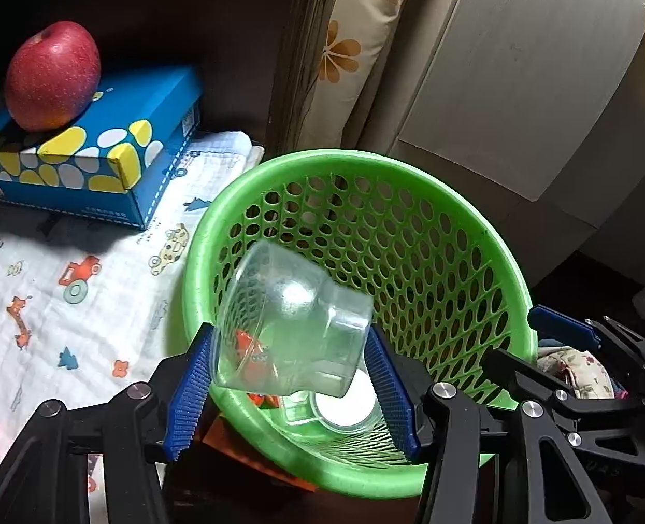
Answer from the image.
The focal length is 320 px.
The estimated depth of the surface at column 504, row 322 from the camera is 25 cm.
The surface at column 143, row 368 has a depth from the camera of 17 cm.
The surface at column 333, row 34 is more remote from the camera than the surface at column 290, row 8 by 26 cm.
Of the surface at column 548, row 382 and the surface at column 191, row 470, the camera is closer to the surface at column 548, row 382.
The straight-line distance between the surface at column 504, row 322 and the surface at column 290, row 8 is 33 cm.
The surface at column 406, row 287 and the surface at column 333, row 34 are 46 cm apart.
